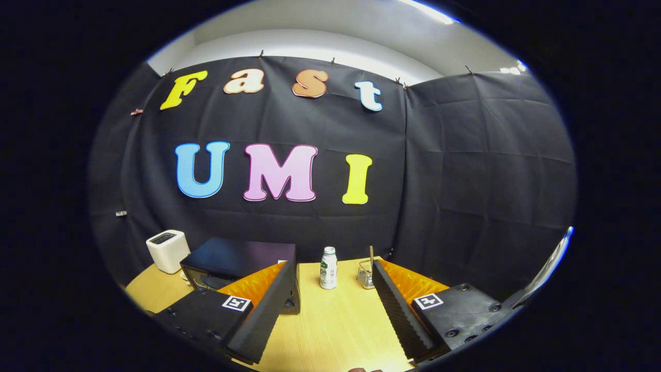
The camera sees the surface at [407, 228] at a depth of 1.050 meters.
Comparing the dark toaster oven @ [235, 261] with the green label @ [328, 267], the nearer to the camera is the dark toaster oven.
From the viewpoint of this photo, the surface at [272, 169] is 0.822 meters away.
